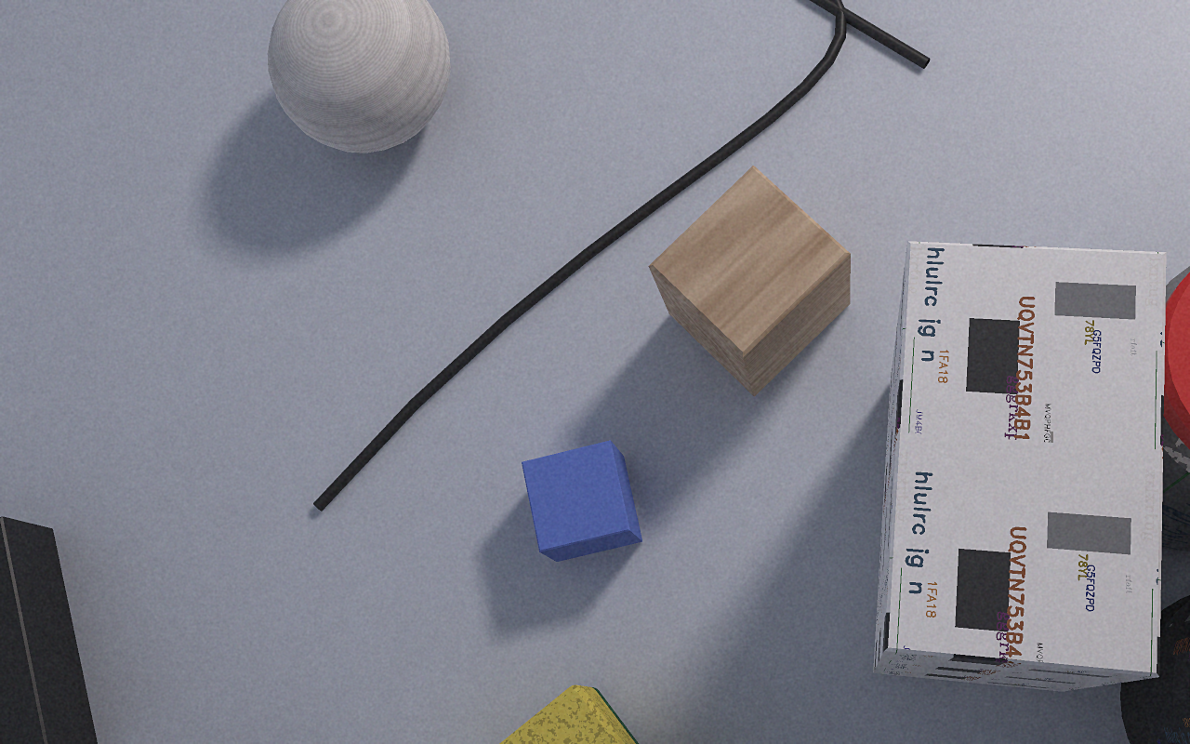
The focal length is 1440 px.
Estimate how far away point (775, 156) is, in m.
0.534
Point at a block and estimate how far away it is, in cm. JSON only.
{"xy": [754, 280], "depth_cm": 46.2}
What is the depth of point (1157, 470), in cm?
33.6
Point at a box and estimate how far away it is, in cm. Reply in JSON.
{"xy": [1024, 468], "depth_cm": 34.1}
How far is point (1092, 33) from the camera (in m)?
0.525
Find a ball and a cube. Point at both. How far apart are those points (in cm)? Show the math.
Ball: pixel (359, 70), depth: about 50.3 cm
Cube: pixel (581, 501), depth: about 48.4 cm
Difference in the image plane: about 16.8 cm
Depth difference = 50.3 - 48.4 = 1.9 cm
Total distance = sqrt(difference in the image plane^2 + depth difference^2) = sqrt(16.8^2 + 1.9^2) = 16.9 cm
